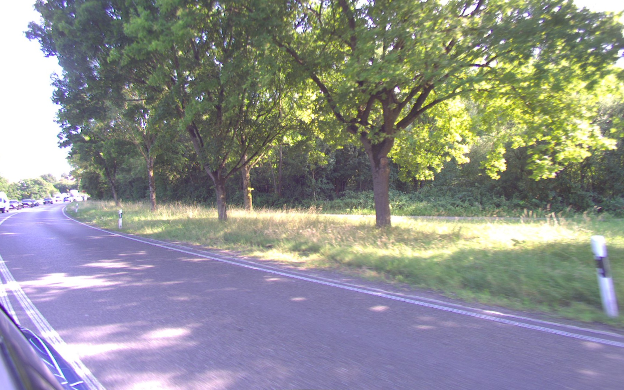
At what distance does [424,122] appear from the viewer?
59.0 feet

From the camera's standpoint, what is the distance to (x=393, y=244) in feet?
29.7

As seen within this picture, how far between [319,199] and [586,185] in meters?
19.4

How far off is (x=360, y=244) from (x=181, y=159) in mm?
30146

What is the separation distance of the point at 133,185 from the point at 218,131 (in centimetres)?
4746

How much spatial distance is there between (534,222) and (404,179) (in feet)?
23.6

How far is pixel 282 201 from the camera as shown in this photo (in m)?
31.6

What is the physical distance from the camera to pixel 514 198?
76.6 ft

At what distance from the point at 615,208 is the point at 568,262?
18695 millimetres

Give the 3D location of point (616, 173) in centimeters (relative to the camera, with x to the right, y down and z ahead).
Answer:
(1940, -124, 2035)

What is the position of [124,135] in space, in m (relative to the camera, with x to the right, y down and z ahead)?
(-16.87, -5.21, 29.91)

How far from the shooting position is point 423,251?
851 centimetres

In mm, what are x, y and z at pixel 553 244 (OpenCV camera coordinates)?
(6107, 1232, 8041)

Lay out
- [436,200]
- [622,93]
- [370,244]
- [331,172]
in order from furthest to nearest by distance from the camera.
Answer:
[331,172], [436,200], [622,93], [370,244]

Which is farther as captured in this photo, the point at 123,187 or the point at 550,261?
the point at 123,187

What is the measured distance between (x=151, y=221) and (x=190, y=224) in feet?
18.2

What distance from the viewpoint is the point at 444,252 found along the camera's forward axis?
26.3 ft

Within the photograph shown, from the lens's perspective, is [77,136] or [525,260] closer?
[525,260]

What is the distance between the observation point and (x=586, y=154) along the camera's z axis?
10.9 metres

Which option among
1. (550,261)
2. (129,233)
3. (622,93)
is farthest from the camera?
(129,233)

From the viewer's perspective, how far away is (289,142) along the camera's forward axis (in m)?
25.3

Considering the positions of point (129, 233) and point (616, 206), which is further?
point (616, 206)

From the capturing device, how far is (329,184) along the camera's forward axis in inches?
1274
